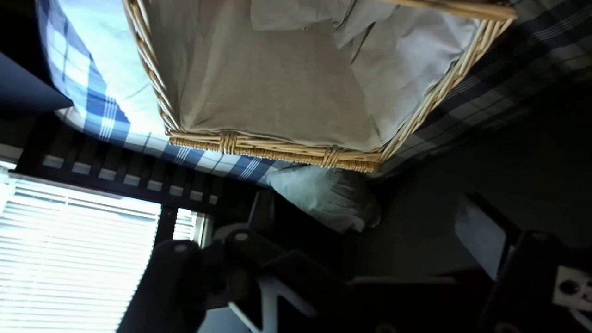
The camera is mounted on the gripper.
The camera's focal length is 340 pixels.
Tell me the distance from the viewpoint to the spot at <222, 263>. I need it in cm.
11.2
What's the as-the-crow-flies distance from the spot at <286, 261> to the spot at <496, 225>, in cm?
8.4
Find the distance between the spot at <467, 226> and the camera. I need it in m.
0.149
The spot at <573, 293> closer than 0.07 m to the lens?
no
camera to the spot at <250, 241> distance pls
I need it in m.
0.114
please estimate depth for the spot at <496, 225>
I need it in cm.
12.7
